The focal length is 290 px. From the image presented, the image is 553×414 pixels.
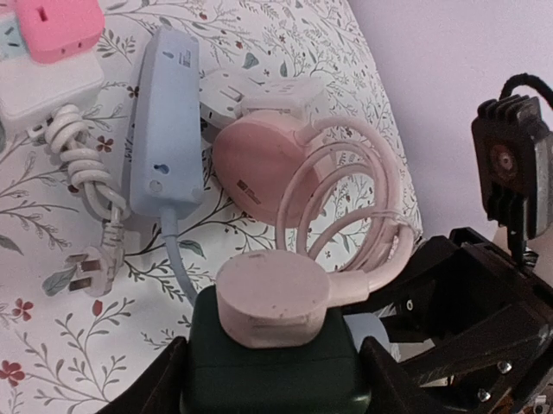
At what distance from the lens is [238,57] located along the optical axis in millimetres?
312

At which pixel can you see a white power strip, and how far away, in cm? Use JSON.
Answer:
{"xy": [47, 90], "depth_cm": 14.1}

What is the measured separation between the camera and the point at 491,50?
48.9 centimetres

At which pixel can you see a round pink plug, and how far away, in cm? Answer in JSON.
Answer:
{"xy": [272, 297], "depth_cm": 8.2}

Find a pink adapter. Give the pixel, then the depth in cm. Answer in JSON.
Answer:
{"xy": [60, 27], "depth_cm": 13.3}

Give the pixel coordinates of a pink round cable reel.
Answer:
[256,165]

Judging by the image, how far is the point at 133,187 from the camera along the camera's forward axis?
165mm

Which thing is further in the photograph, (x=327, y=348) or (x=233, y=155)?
(x=233, y=155)

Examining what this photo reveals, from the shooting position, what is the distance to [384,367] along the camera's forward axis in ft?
0.235

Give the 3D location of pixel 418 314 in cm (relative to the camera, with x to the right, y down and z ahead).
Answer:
(8.3, 6.4, 14.8)

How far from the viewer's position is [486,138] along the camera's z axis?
0.098 meters

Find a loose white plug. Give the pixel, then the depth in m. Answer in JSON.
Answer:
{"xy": [91, 272], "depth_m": 0.160}

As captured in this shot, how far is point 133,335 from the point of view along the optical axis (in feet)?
0.606

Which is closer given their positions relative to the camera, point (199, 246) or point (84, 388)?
point (84, 388)

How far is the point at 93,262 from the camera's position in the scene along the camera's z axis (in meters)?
0.154

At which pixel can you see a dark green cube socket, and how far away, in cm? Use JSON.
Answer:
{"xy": [268, 366], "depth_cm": 7.5}

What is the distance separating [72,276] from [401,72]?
779 millimetres

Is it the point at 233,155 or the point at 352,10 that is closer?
the point at 233,155

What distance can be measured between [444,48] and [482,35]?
0.106m

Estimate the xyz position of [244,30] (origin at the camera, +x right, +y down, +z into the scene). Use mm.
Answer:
(-37, -218, 327)

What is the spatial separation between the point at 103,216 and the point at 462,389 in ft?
0.767

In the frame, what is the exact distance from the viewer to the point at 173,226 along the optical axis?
0.167 metres

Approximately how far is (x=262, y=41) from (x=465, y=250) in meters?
0.341
